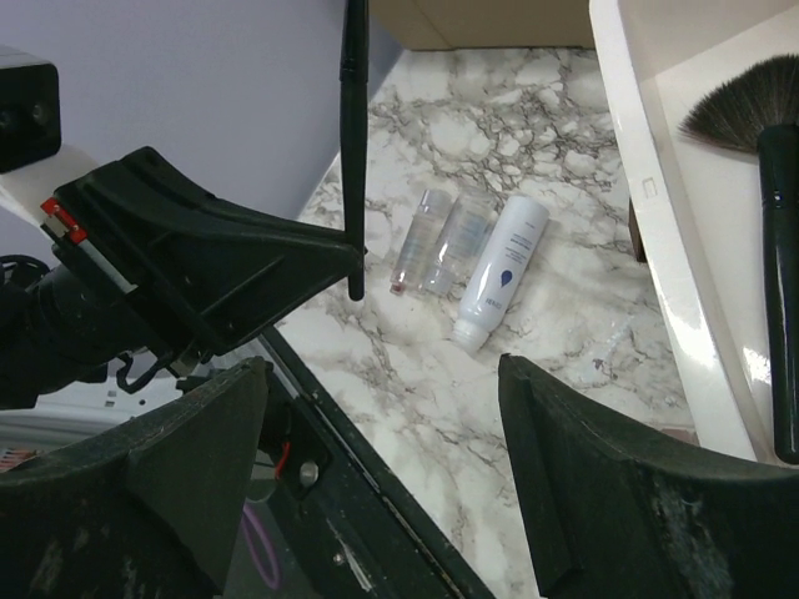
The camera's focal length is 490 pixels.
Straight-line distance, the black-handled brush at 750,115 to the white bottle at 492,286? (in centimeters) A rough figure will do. roughly 25 centimeters
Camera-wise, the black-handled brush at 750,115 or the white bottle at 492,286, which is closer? the black-handled brush
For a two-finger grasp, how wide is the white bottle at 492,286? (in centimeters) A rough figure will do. roughly 4 centimeters
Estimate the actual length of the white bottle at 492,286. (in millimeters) roughly 154 millimeters
